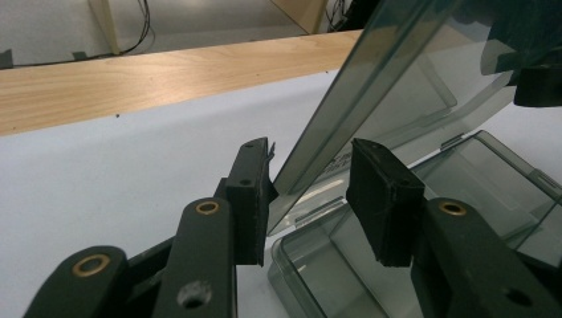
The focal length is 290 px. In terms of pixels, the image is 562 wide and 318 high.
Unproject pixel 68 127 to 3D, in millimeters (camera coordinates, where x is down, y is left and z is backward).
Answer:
(-20, 139, -187)

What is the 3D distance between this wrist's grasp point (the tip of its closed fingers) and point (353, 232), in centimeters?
7.5

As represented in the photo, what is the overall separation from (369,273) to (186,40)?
1584mm

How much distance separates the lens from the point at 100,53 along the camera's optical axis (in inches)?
51.36

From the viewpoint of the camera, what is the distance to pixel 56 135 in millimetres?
181

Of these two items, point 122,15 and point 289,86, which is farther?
point 122,15

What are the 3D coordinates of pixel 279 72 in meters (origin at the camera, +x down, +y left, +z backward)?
(-0.097, 0.002, -0.322)

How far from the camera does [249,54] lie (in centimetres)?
33.1

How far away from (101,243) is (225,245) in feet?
0.399

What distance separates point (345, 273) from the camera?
165 mm

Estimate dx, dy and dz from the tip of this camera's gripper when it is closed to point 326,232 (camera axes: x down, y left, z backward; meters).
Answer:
(0.043, -0.018, -0.065)

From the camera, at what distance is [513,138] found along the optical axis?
0.988 feet

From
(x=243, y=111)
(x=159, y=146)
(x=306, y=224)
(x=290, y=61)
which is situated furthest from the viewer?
(x=290, y=61)

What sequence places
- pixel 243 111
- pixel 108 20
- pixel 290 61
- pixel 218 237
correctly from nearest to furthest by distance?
pixel 218 237 → pixel 243 111 → pixel 290 61 → pixel 108 20

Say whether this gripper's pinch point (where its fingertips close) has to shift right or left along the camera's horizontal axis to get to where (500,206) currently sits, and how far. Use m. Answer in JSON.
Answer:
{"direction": "right", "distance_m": 0.129}

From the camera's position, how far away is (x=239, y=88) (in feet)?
0.945

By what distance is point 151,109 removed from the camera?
214 mm

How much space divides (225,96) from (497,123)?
293 millimetres

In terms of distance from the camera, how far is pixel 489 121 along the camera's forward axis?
1.023 ft

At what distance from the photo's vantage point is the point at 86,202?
0.522 feet

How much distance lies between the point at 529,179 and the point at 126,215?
0.268 m

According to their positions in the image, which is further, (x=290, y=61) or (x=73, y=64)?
(x=290, y=61)

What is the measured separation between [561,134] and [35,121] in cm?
51.4

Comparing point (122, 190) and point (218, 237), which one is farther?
point (122, 190)

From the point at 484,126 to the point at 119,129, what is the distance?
344 millimetres

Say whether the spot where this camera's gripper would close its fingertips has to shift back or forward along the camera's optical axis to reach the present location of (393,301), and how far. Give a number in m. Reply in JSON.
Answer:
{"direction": "forward", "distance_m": 0.045}

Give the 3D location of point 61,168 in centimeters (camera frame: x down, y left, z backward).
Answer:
(0.6, 12.9, -16.8)
